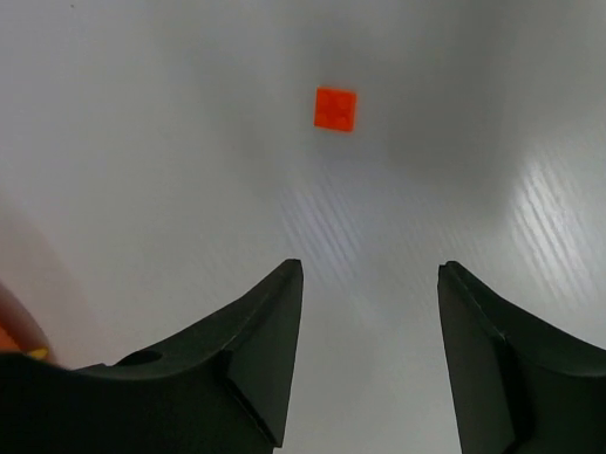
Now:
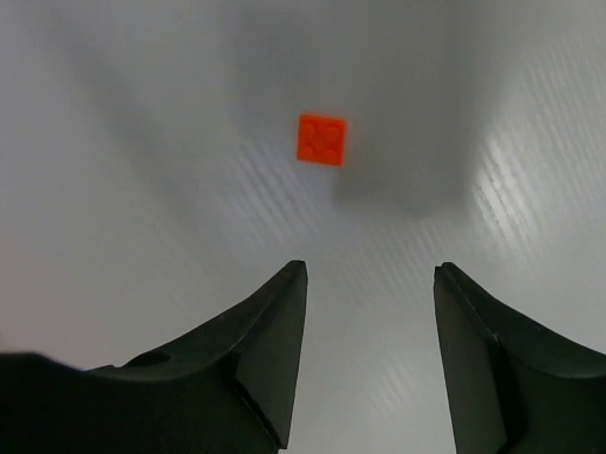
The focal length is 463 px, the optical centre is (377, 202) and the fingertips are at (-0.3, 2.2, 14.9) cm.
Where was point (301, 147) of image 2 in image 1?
[318, 115]
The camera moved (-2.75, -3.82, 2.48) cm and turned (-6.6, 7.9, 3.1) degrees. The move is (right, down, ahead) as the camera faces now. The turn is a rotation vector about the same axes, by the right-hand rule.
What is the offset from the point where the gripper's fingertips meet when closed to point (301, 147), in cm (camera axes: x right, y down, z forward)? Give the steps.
In image 1: (318, 115)
Lens distortion: small
With the camera's turn undone = (318, 115) rotated by (6.6, -7.9, -3.1) degrees = (242, 60)
Disparity in y = 60 − 147 = -87 px
Pixels from centre = 60 − 202 = -142 px
Depth = (focal length × move down − pixels from centre × move ahead) / disparity = (463 × (-3.82) − (-142) × 2.48) / (-87) = (-1768.66 − (-352.16)) / (-87) = -1416.5 / (-87) = 16.3 cm
Right of the camera = (x − centre x) × depth / focal length = (301 − 377) × 16.3 / 463 = -2.7 cm
Down from the camera = (y − centre y) × depth / focal length = (147 − 202) × 16.3 / 463 = -1.9 cm
Offset = (right, down, depth) − fingertips = (-2.7, -1.9, 16.3) − (-0.3, 2.2, 14.9) = (-2.4, -4.1, 1.4) cm
Between the fingers? no
